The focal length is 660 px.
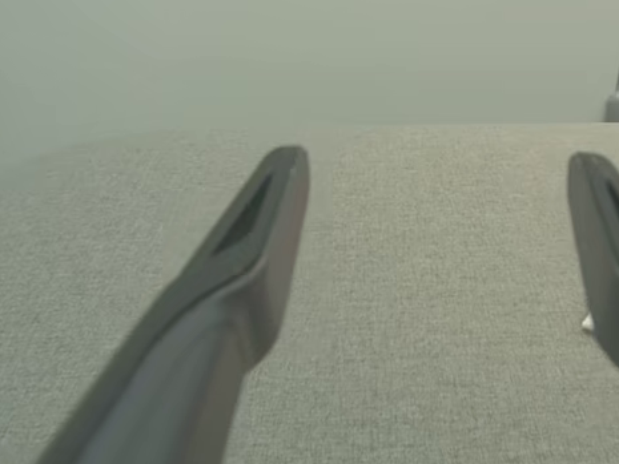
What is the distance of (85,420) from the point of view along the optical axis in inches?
2.72

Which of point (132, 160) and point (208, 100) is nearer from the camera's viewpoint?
point (132, 160)

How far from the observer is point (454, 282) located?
0.345 m

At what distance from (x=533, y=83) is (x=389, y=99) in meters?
0.196

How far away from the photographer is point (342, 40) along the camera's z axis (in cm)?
81.4

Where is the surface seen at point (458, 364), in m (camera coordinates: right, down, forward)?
(0.069, 0.061, 0.304)

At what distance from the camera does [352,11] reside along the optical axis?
790 mm

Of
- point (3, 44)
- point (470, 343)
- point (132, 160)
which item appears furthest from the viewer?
point (3, 44)

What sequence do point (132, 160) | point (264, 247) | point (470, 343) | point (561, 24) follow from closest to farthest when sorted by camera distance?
point (264, 247)
point (470, 343)
point (132, 160)
point (561, 24)

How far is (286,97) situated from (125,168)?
1.386 ft

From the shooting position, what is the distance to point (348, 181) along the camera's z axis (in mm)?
437

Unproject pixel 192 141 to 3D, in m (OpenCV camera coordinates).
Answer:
(-0.088, -0.070, 0.511)

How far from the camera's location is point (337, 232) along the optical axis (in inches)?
15.32

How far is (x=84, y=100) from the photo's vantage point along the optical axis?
2.970 ft

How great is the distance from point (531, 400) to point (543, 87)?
0.638 m

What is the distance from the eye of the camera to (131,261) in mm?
392

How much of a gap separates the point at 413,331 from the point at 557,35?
1.988 feet

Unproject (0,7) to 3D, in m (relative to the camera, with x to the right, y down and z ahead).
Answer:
(-0.380, -0.280, 0.836)

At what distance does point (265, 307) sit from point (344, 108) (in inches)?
31.84

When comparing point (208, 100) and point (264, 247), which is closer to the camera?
point (264, 247)

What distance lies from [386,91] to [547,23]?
229 millimetres

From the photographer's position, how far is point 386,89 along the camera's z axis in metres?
0.850

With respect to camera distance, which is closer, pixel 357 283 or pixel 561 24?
pixel 357 283
